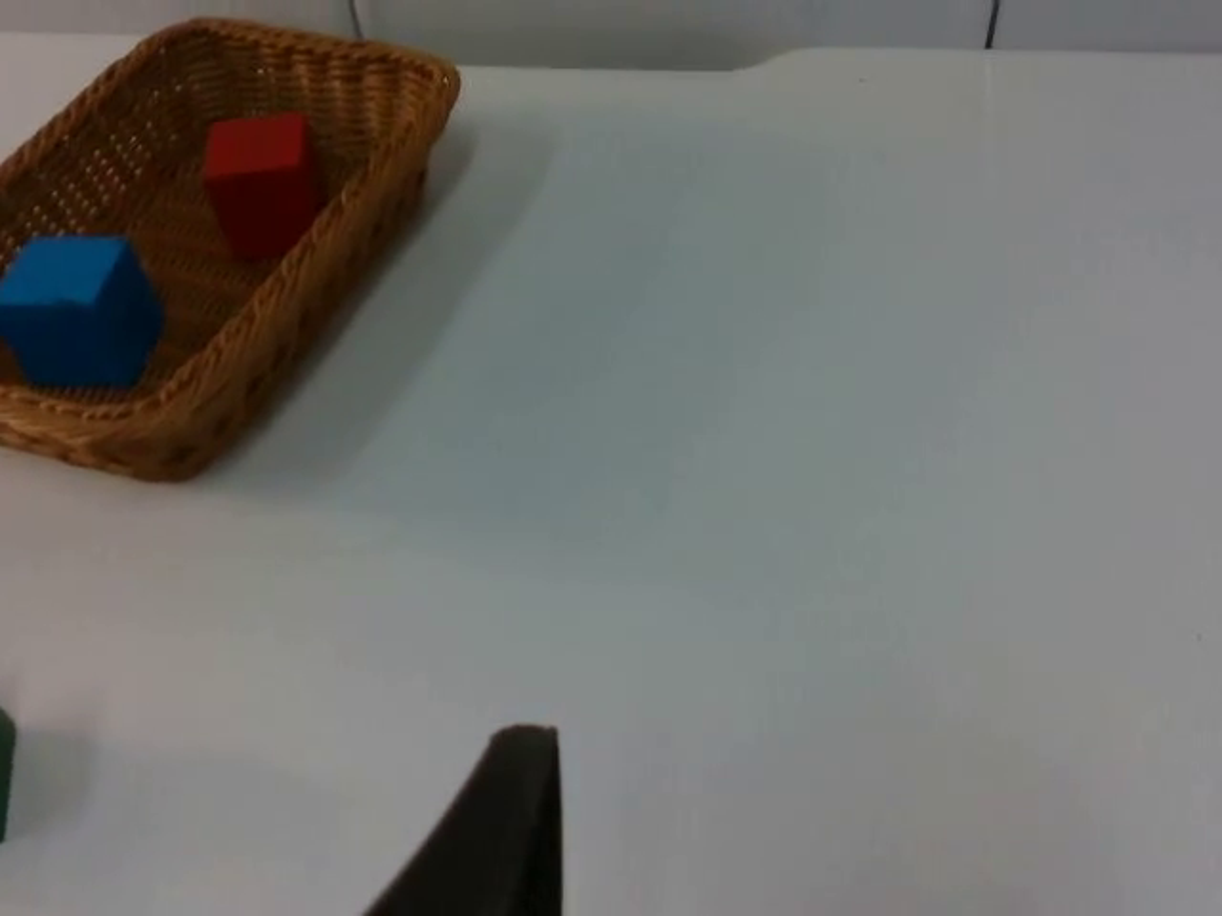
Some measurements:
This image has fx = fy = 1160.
Would the red cube seen at (260, 166) turn out too wide for fingers spreading to 40 millimeters?
(A) No (B) Yes
(B) Yes
Which direction on screen, down or up, brings the basket seen at (111, 166) to the blue cube seen at (83, 319)?
(A) up (B) down
(B) down
Hey, how would you shift the red cube seen at (260, 166) so it ends up where the blue cube seen at (83, 319) is? Use the camera's left/right, up/down and forward/back.
(A) 63 millimeters to the right, then 82 millimeters down, then 50 millimeters back (B) 63 millimeters to the left, then 82 millimeters down, then 50 millimeters back (C) 63 millimeters to the left, then 82 millimeters up, then 50 millimeters back (D) 63 millimeters to the right, then 82 millimeters up, then 50 millimeters back
(B) 63 millimeters to the left, then 82 millimeters down, then 50 millimeters back
hey, quick one: which side does the basket seen at (111, 166) need to scoot toward to be centred horizontally in the picture?
(A) right (B) left
(A) right
